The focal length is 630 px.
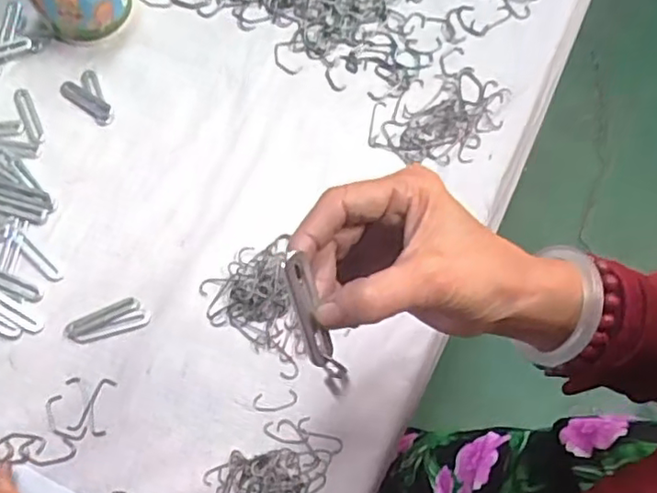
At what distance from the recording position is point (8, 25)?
0.605m

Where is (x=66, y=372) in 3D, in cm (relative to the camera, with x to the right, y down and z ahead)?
(-20.1, 9.7, 47.0)

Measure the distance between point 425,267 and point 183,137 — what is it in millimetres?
354

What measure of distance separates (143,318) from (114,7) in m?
0.284

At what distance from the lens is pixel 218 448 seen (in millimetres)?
445

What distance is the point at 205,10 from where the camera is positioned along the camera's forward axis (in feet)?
2.038

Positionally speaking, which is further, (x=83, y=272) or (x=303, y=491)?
(x=83, y=272)

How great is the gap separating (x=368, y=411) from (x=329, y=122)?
0.256m

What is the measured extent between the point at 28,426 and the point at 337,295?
31.6 cm

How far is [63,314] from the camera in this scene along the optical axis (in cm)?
49.1

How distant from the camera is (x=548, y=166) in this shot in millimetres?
1690

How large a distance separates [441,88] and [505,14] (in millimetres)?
109

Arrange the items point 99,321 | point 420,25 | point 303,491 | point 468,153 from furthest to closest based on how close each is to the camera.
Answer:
point 420,25 → point 468,153 → point 99,321 → point 303,491

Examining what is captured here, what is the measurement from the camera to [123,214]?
52.8 centimetres

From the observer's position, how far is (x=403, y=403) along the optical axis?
0.463m

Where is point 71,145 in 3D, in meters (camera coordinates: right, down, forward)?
(-0.225, -0.085, 0.558)

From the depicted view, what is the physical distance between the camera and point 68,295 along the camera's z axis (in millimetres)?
498

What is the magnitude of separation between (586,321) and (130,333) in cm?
32.9

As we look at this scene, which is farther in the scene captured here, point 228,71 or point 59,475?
point 228,71

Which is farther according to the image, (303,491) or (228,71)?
(228,71)

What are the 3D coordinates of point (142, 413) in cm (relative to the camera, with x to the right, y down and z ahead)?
(-14.0, 12.6, 45.7)

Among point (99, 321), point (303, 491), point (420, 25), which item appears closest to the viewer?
point (303, 491)

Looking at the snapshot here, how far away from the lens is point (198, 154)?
55.6 cm
